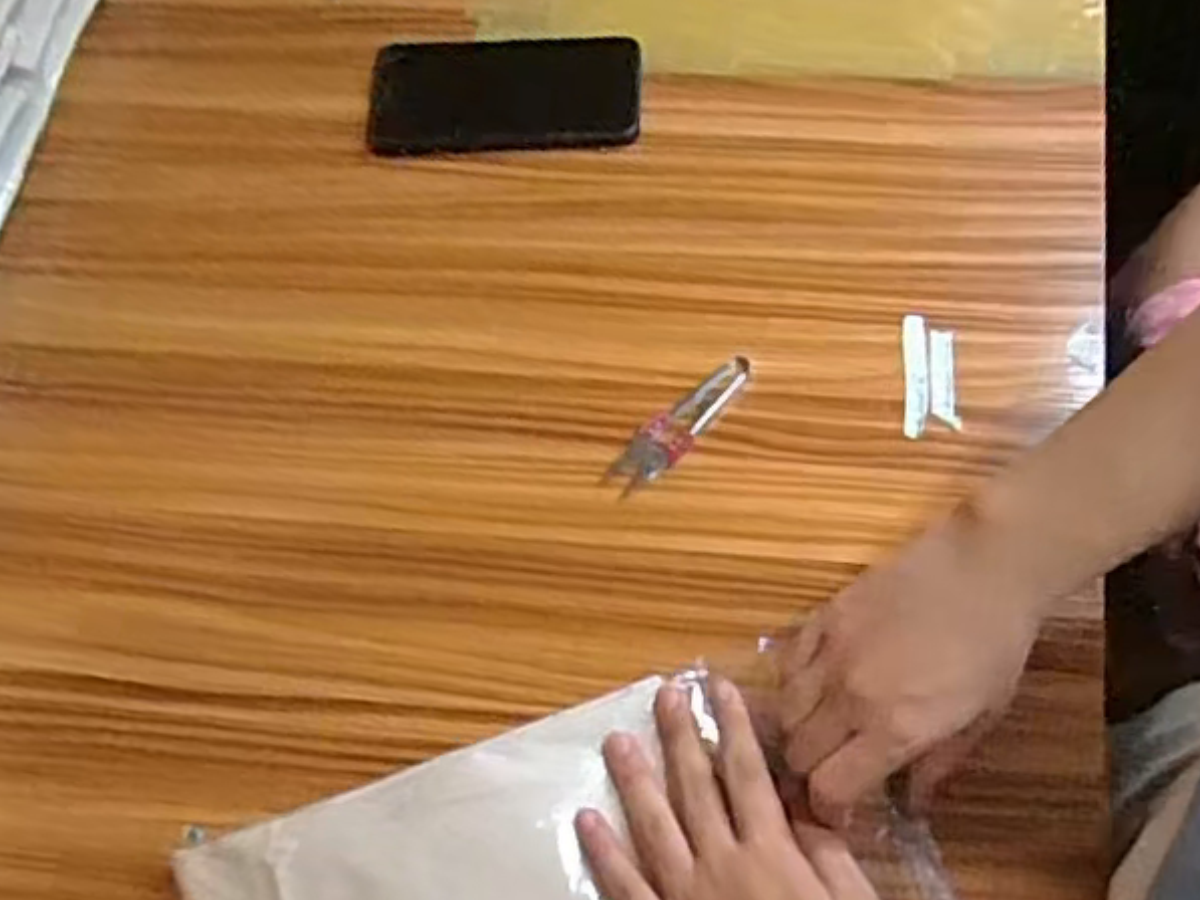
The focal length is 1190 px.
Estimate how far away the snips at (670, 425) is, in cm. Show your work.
Opposite edges: (615, 489), (747, 357)
True span ≈ 10.4 cm
Span in pixels = sqrt((747 - 615)^2 + (489 - 357)^2) = 187 px
Distance from the camera = focal length * true span / span in pixels = 1190 * 10.4 / 187 = 66.2 cm
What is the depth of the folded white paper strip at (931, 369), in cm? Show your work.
Opposite edges: (913, 313), (923, 436)
True span ≈ 6.9 cm
Span in pixels = sqrt((923 - 913)^2 + (436 - 313)^2) = 123 px
Distance from the camera = focal length * true span / span in pixels = 1190 * 6.9 / 123 = 66.8 cm
